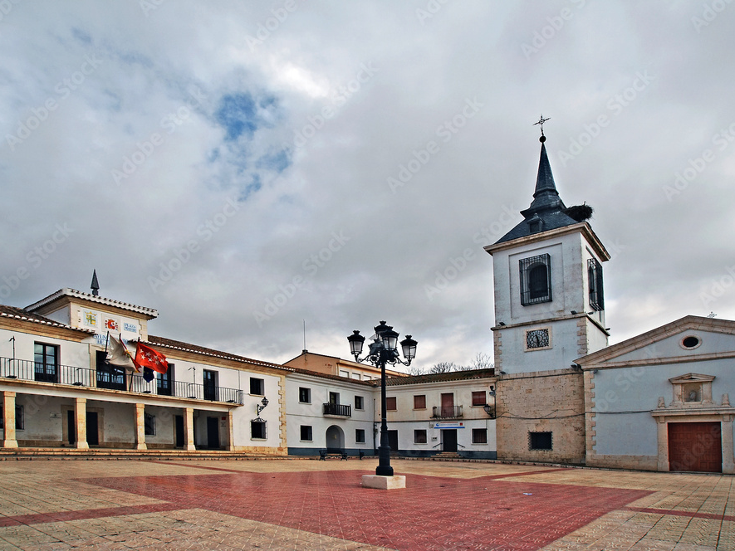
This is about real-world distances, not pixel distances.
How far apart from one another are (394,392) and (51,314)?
19720 millimetres

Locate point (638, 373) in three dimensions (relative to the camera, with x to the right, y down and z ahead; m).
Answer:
(12.17, 4.39, 25.40)

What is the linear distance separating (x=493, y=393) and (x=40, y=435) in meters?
21.5

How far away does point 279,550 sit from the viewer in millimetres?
5959

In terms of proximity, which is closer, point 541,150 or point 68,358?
point 68,358

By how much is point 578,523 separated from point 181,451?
19.5m

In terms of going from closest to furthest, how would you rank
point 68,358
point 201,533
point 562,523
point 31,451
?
point 201,533
point 562,523
point 31,451
point 68,358

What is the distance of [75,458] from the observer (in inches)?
726

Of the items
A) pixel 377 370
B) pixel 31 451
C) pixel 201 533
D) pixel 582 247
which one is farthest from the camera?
pixel 377 370

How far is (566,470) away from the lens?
23.0 m

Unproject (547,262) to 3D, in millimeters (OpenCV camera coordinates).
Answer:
(9648, -680, 30325)

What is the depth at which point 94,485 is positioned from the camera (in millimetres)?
10768

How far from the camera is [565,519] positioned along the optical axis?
28.0ft

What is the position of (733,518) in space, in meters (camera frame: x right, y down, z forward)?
(5.79, 3.84, 8.91)

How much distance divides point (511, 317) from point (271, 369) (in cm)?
1337

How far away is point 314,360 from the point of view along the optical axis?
4684cm

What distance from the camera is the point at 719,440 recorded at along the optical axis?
23046 millimetres

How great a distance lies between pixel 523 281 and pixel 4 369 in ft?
78.9

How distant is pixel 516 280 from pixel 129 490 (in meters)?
24.9

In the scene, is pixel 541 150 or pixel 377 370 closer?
pixel 541 150

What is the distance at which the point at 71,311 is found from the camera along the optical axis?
2331 cm

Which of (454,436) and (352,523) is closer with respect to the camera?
(352,523)

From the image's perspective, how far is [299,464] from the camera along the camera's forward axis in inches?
867
